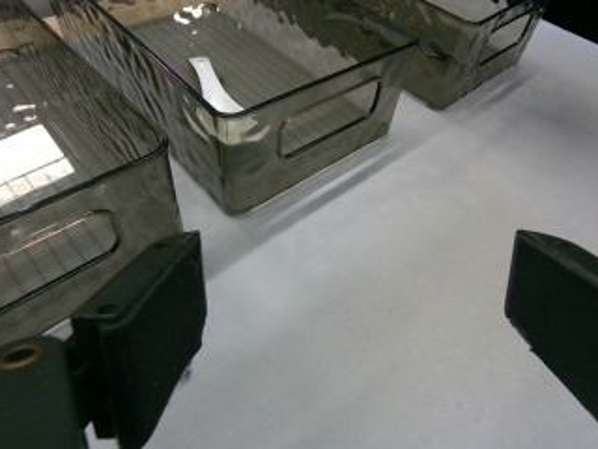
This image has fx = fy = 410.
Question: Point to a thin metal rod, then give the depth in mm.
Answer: not in the image

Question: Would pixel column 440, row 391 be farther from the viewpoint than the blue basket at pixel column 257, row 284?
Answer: blue basket not found

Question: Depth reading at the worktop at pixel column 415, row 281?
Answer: roughly 233 mm

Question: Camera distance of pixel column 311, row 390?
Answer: roughly 191 mm

